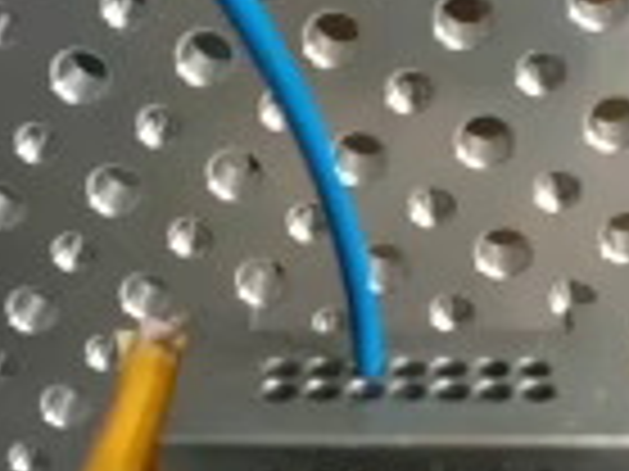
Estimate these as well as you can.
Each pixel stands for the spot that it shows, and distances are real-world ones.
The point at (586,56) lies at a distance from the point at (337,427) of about 11 cm.
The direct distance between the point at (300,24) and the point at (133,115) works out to 3 cm.
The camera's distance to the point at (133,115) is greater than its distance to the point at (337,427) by 10 cm.
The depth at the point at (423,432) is 11 cm.
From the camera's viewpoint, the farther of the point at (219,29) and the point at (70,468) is the point at (70,468).
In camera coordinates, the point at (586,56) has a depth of 20 cm.
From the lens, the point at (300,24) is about 20 cm away.
